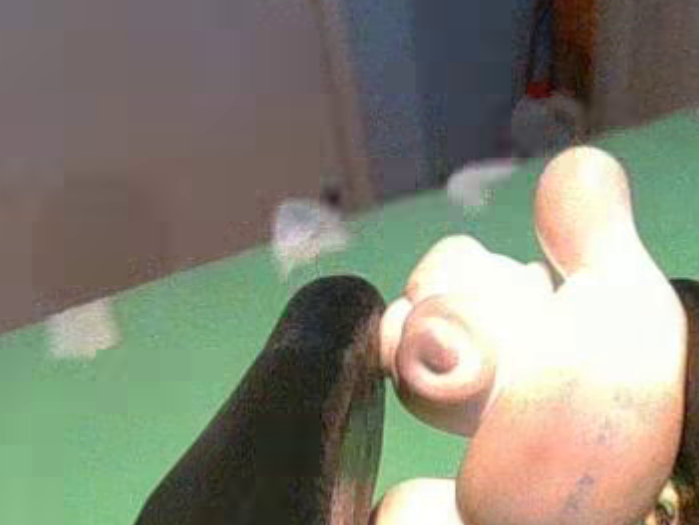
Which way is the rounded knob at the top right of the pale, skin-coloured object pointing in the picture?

Upwards

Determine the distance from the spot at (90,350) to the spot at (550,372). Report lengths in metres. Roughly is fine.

Looks like 0.42 m.

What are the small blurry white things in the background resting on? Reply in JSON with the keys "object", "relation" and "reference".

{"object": "small blurry white things", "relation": "on", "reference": "green surface"}

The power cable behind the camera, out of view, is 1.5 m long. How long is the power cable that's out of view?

The power cable is 1.5 m long.

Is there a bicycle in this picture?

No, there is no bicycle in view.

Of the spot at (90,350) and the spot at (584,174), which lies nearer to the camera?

The closer one is the spot at (584,174).

